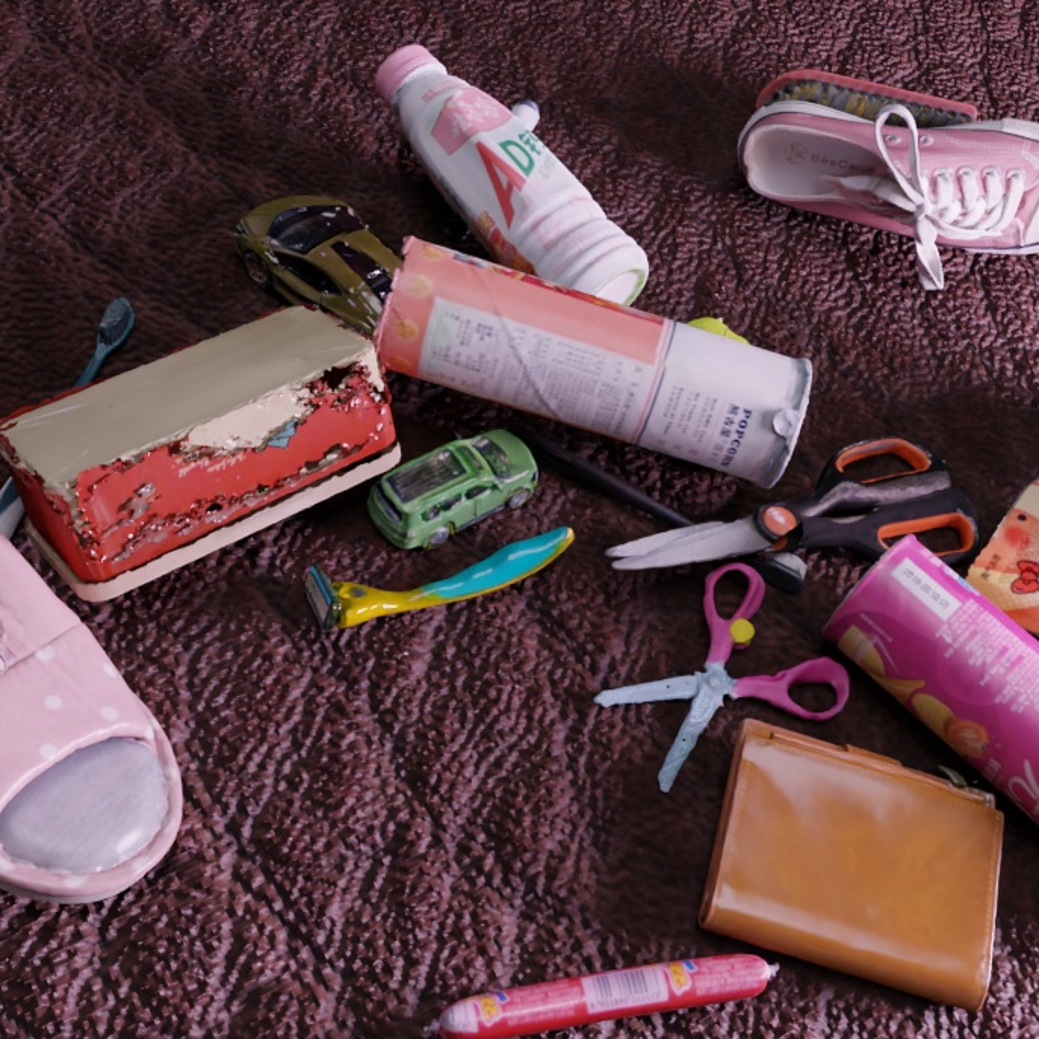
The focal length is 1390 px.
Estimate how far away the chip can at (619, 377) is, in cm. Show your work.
Edges: (388, 297), (801, 430)
Real size across the line of sight ≈ 22.2 cm
Size in the image = √((801 - 388)² + (430 - 297)²) = 434 px
Distance = focal length · real size / size in the image = 1390 · 22.2 / 434 = 71.1 cm
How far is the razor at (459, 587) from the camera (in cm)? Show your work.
Edges: (305, 590), (567, 548)
Real size across the line of sight ≈ 13.0 cm
Size in the image = √((567 - 305)² + (590 - 548)²) = 265 px
Distance = focal length · real size / size in the image = 1390 · 13.0 / 265 = 68.2 cm
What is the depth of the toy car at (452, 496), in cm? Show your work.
Edges: (375, 525), (530, 450)
Real size across the line of sight ≈ 8.8 cm
Size in the image = √((530 - 375)² + (525 - 450)²) = 172 px
Distance = focal length · real size / size in the image = 1390 · 8.8 / 172 = 71.1 cm
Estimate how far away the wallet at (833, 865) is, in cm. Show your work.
Edges: (719, 819), (996, 906)
Real size across the line of sight ≈ 13.3 cm
Size in the image = √((996 - 719)² + (906 - 819)²) = 290 px
Distance = focal length · real size / size in the image = 1390 · 13.3 / 290 = 63.7 cm
